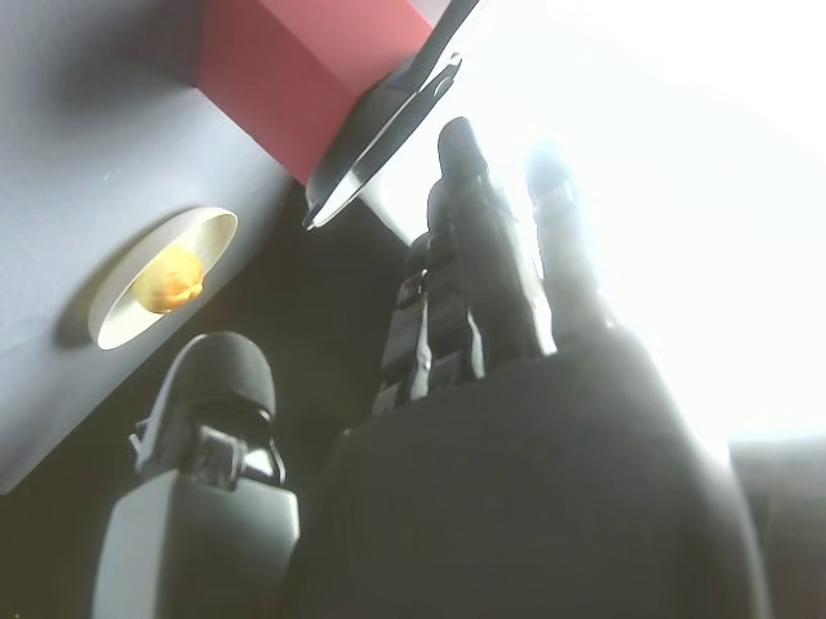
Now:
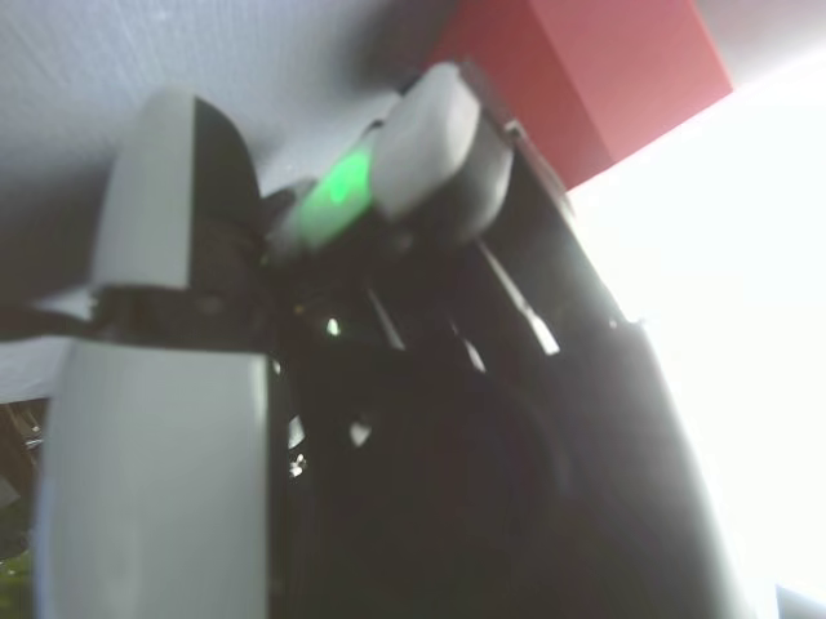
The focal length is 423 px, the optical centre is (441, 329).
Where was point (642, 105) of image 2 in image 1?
[361, 57]
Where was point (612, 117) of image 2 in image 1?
[340, 68]
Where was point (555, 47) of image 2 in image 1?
[281, 25]
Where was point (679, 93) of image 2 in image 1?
[388, 46]
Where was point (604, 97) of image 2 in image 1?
[330, 55]
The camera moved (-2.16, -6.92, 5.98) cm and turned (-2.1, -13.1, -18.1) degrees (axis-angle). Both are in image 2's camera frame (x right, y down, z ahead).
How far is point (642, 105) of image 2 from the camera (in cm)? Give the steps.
In image 1: (361, 57)
Lens distortion: small
With the camera's turn undone = (361, 57) rotated by (2.1, 13.1, 18.1) degrees = (550, 36)
Disparity in x = 550 - 642 = -92 px
Pixels from centre = 550 - 441 = 109 px
Depth = (focal length · move right - pixels from centre · move ahead) / disparity = (423 · (-2.16) - 109 · 5.98) / (-92) = (-913.68 - 651.82) / (-92) = -1565.5 / (-92) = 17.0 cm
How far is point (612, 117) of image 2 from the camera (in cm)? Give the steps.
In image 1: (340, 68)
Lens distortion: small
With the camera's turn undone = (340, 68) rotated by (2.1, 13.1, 18.1) degrees = (525, 44)
Disparity in x = 525 - 612 = -87 px
Pixels from centre = 525 - 441 = 84 px
Depth = (focal length · move right - pixels from centre · move ahead) / disparity = (423 · (-2.16) - 84 · 5.98) / (-87) = (-913.68 - 502.32) / (-87) = -1416 / (-87) = 16.3 cm
